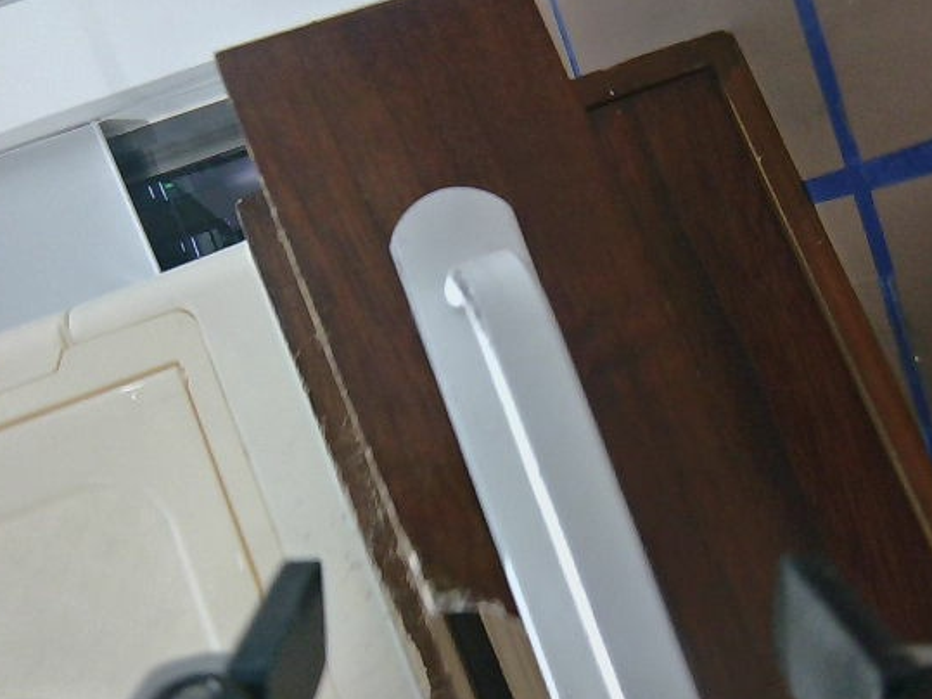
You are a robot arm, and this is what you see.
* **the white bar at (x=616, y=672) horizontal offset from tool tip:** 1.2 cm to the right
